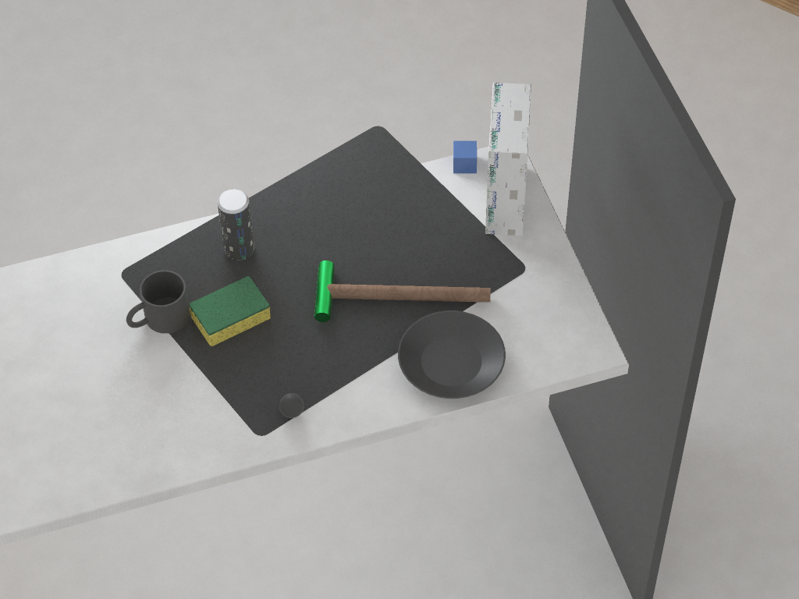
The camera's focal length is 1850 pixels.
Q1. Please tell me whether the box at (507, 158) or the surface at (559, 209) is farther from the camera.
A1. surface at (559, 209)

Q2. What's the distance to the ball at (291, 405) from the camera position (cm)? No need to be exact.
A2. 294

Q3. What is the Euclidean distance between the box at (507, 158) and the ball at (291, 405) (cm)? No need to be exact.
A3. 54

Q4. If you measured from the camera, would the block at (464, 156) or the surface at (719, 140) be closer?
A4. block at (464, 156)

